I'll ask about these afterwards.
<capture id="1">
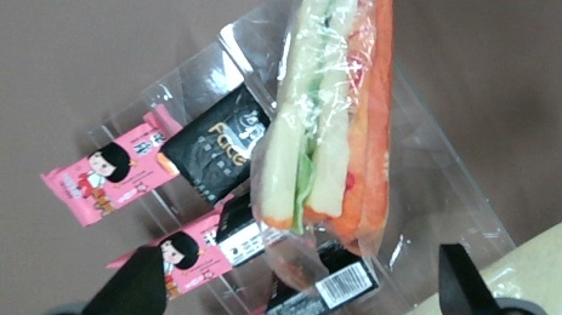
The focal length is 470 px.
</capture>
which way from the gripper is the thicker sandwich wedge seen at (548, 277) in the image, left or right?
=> right
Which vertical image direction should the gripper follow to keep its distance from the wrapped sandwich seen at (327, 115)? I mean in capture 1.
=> down
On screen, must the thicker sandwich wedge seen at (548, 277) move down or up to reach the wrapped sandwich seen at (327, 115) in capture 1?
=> up
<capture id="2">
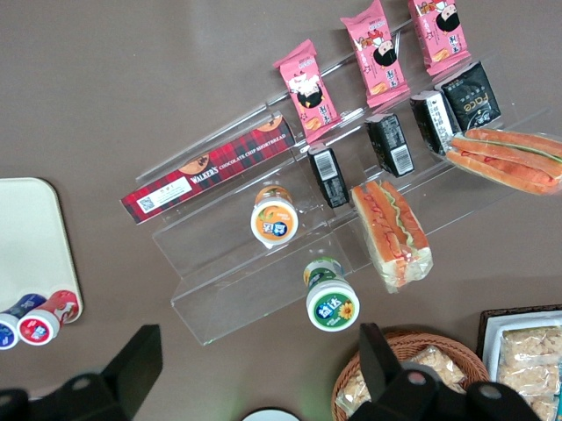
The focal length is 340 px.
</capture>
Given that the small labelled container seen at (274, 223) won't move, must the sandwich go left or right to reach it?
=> left
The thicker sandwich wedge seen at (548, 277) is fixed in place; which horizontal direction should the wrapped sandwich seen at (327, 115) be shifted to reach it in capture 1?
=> right
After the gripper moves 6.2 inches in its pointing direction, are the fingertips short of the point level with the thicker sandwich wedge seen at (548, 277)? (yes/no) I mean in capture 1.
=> no
